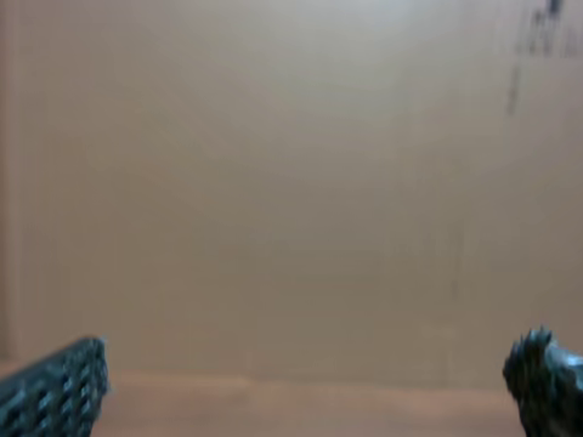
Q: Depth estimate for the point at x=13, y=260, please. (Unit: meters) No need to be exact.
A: 0.71m.
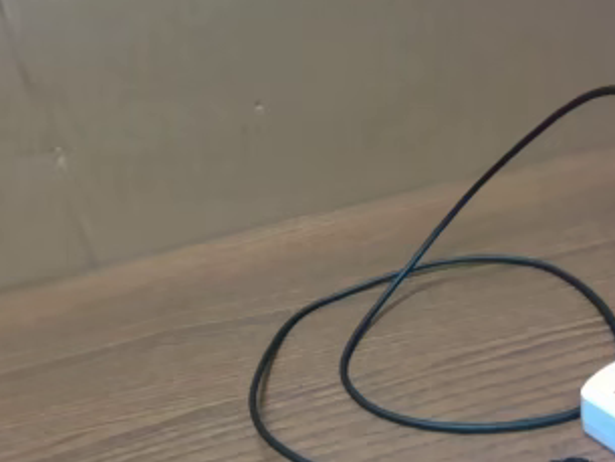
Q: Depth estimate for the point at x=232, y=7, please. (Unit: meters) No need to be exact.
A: 0.56m.
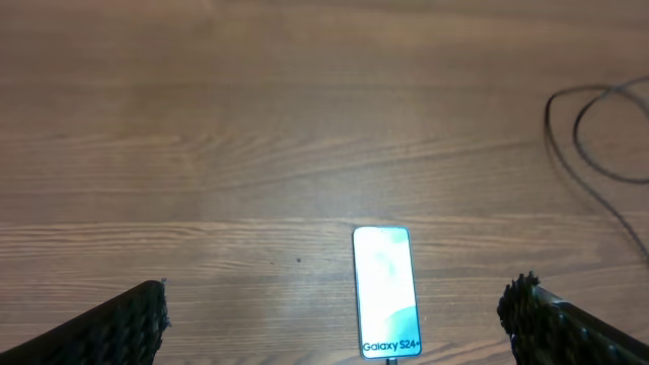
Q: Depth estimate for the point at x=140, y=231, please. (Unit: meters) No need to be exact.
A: 0.41m.
